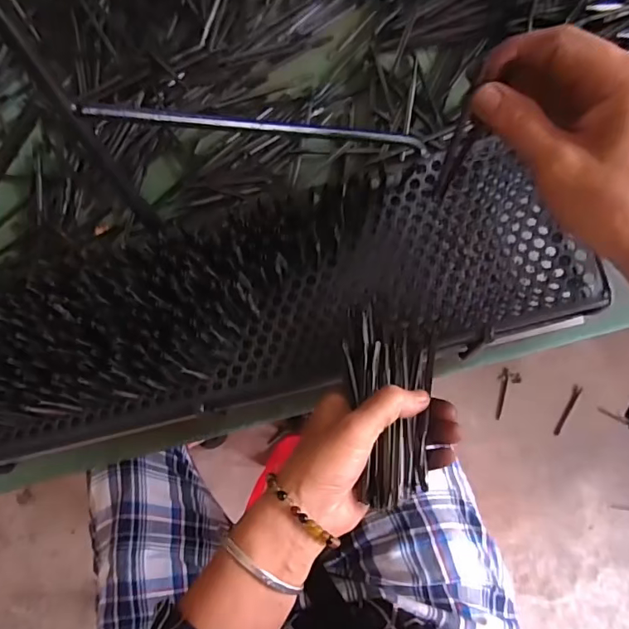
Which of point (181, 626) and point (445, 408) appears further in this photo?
point (445, 408)

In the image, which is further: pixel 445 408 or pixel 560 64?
pixel 445 408

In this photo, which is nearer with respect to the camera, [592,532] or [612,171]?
[612,171]

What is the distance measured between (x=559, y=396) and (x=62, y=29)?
3.282 feet

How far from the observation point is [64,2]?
53.5cm

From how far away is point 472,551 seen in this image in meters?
0.449

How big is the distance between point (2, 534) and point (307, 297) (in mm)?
1075

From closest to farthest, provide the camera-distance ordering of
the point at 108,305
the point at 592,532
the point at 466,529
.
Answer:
the point at 108,305
the point at 466,529
the point at 592,532

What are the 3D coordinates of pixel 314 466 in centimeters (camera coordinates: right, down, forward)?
(-0.1, 9.1, 28.6)

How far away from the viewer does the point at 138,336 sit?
0.337m

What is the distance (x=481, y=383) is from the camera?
41.58 inches

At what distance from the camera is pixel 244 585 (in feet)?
0.914

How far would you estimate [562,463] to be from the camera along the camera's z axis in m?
0.991

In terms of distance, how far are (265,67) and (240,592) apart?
476 mm

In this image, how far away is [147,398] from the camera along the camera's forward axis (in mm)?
371

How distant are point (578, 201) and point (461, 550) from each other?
1.060 feet

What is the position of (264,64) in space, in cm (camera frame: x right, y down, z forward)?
(-5.3, -24.5, 52.1)

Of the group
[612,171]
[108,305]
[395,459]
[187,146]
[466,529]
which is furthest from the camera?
[187,146]

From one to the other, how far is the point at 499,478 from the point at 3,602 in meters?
1.117

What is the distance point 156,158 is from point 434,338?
328 mm

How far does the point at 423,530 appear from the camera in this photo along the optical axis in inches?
17.25

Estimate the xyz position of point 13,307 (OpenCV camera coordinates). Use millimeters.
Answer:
(-222, -4, 348)

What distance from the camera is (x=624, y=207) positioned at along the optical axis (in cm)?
25.9
